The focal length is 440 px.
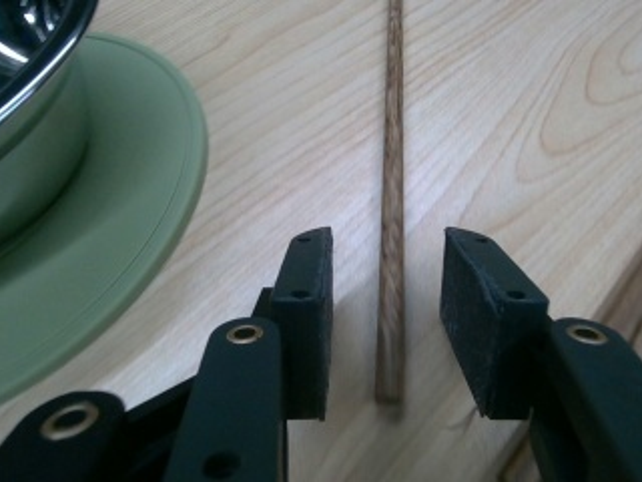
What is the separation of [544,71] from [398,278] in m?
0.101

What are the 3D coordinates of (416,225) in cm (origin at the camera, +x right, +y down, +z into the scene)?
(2.8, -0.4, 12.4)

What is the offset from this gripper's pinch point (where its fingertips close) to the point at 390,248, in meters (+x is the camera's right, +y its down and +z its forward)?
(0.003, -0.006, 0.008)

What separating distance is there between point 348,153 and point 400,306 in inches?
2.18

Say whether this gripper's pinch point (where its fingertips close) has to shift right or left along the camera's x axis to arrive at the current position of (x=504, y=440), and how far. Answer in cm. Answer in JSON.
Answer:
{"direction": "right", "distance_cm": 2.4}

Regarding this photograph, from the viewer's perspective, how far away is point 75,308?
0.117m

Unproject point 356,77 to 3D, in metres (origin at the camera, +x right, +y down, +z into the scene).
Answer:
(0.013, -0.060, 0.160)

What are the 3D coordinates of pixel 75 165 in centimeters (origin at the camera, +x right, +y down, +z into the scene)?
(-7.4, -2.3, 13.6)

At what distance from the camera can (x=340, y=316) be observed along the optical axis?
0.112 meters

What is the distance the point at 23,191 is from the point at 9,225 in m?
0.012

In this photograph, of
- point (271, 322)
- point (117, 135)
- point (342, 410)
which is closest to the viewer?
point (271, 322)

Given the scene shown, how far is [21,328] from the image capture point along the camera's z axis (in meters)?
0.115

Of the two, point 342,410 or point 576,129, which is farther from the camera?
point 576,129

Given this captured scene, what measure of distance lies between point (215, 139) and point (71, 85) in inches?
1.71

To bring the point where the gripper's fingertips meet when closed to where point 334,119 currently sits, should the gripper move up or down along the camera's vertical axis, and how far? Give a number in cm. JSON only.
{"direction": "up", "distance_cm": 4.9}

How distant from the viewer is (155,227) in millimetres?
128

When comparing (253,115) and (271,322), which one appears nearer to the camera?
(271,322)

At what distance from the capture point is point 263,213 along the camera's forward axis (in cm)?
13.2

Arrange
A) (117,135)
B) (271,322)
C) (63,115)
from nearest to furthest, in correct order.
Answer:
(271,322) → (63,115) → (117,135)

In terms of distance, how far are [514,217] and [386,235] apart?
0.123 ft

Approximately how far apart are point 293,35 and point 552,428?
0.166m

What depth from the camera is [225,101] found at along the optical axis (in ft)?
0.523

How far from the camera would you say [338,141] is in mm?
144

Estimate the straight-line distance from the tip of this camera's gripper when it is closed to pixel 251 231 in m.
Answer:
0.041

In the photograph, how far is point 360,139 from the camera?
14.4cm

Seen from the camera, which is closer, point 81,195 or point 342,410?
point 342,410

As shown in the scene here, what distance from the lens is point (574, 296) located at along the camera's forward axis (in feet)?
0.353
